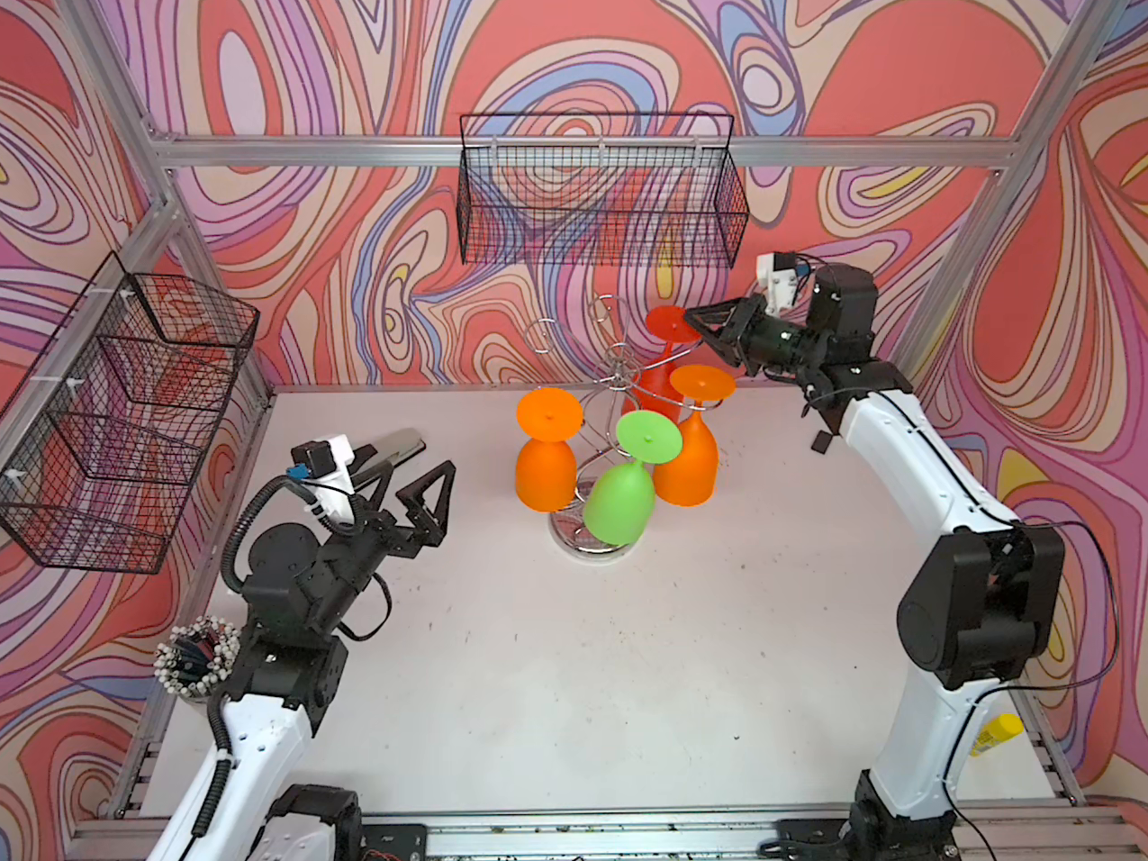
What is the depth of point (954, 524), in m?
0.527
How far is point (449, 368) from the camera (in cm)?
124.9
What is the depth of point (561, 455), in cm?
83.0
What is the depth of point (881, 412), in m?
0.629
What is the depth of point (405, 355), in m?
1.228
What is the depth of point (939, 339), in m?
1.156
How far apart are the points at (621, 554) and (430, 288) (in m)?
0.548
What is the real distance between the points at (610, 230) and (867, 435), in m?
0.571
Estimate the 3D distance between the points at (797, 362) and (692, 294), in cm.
43.2
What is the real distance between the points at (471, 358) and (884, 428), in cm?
78.3
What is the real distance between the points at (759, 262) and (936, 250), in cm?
46.2
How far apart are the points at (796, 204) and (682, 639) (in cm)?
68.3
